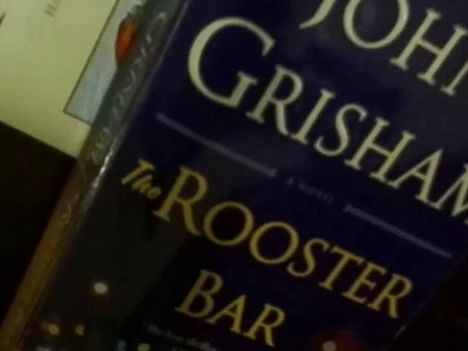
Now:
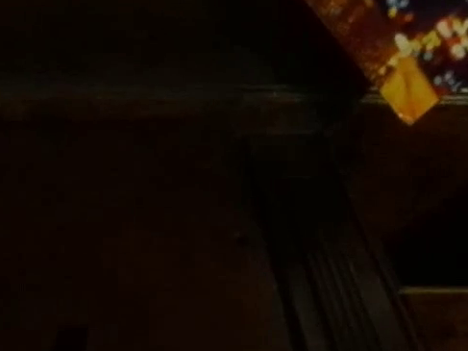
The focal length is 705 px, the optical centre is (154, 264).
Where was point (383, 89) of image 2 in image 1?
out of view
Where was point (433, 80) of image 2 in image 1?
out of view
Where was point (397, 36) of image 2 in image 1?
out of view
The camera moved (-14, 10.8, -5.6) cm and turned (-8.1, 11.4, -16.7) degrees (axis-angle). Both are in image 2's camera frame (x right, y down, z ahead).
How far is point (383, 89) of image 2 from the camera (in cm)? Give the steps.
In image 1: out of view, so can't triangulate
Depth by eye ~ 30.4 cm
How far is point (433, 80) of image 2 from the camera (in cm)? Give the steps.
In image 1: out of view, so can't triangulate
Depth by eye ~ 30.2 cm
